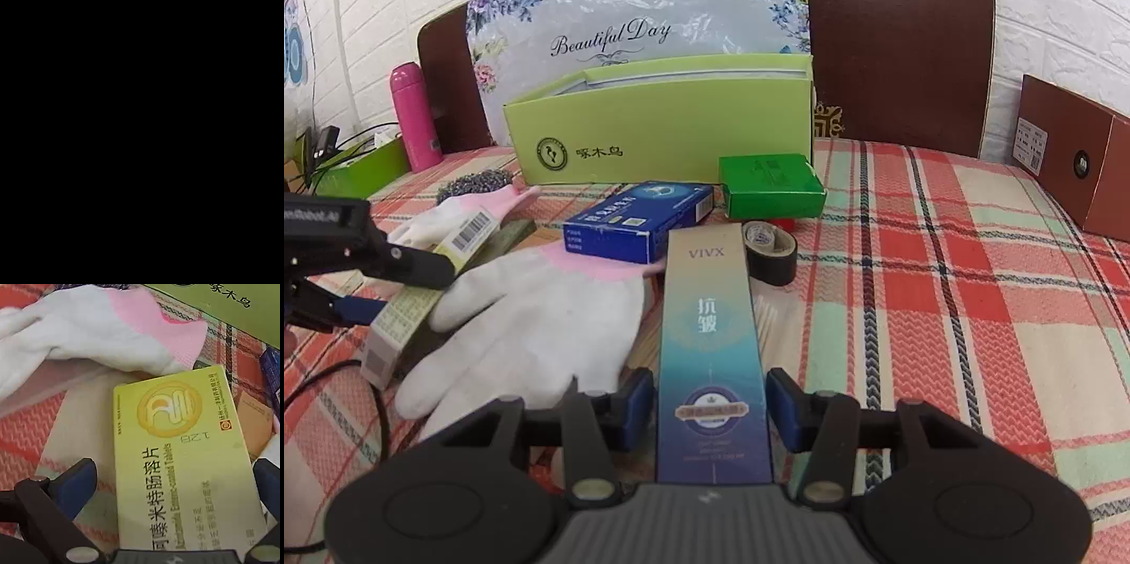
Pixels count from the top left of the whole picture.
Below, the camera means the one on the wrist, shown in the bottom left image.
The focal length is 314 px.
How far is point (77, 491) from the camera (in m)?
0.12
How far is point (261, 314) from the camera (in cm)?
29.5
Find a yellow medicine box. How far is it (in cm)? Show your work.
Pixel: (183, 439)
Edges: (115, 469), (250, 459)
Apparent span = sqrt((250 - 115)^2 + (469 - 459)^2) = 135 px
Actual span ≈ 6.3 cm
Distance = focal length * actual span / apparent span = 314 * 6.3 / 135 = 14.7 cm
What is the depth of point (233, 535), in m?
0.12
